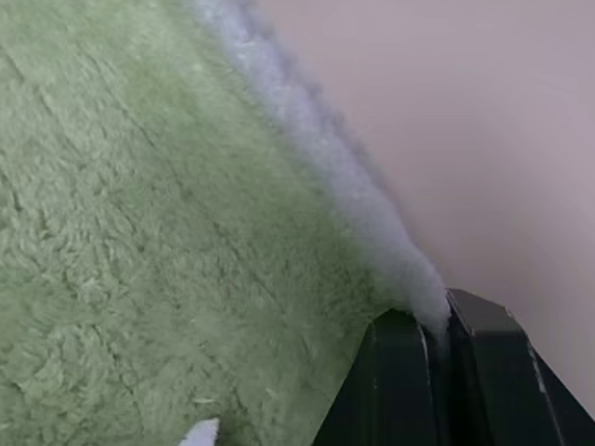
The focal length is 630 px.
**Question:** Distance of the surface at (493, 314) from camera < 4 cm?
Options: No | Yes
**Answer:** No

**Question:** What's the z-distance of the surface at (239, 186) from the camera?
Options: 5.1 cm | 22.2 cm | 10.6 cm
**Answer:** 10.6 cm

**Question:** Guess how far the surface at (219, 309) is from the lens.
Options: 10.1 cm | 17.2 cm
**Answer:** 10.1 cm

